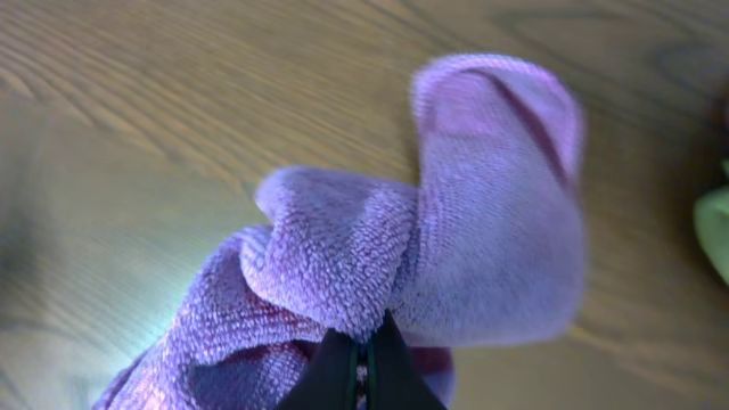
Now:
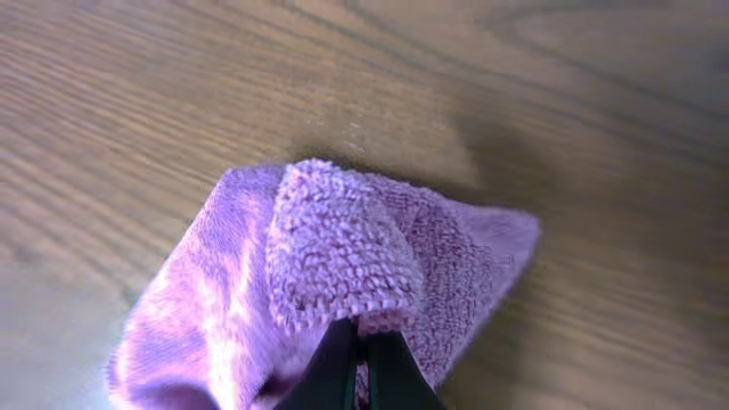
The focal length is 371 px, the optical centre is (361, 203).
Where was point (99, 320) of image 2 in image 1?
[227, 201]
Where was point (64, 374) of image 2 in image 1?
[203, 233]
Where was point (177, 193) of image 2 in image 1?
[281, 121]
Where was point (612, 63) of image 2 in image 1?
[577, 53]
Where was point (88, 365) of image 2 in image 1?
[219, 229]
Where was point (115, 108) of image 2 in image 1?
[238, 62]
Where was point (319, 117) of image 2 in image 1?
[380, 77]
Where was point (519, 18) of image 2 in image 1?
[519, 19]
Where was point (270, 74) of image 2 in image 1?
[347, 46]
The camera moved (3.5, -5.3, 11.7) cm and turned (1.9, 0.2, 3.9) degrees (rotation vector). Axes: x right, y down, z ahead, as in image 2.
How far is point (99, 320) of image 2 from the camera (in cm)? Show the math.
In image 1: (227, 201)
Lens distortion: small
Corrected for the turn = (227, 201) rotated by (-1.9, -0.2, -3.9) degrees = (226, 222)
Disparity in x = 226 - 99 = 127 px
Pixels from centre = 226 - 361 = -135 px
Depth = (focal length * move right - pixels from centre * move ahead) / disparity = (371 * 3.5 - (-135) * 11.7) / 127 = (1298.5 - (-1579.5)) / 127 = 2878 / 127 = 22.7 cm
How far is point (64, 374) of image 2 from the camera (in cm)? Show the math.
In image 1: (203, 233)
Lens distortion: small
Corrected for the turn = (203, 233) rotated by (-1.9, -0.2, -3.9) degrees = (204, 256)
Disparity in x = 204 - 64 = 140 px
Pixels from centre = 204 - 361 = -157 px
Depth = (focal length * move right - pixels from centre * move ahead) / disparity = (371 * 3.5 - (-157) * 11.7) / 140 = (1298.5 - (-1836.9)) / 140 = 3135.4 / 140 = 22.4 cm
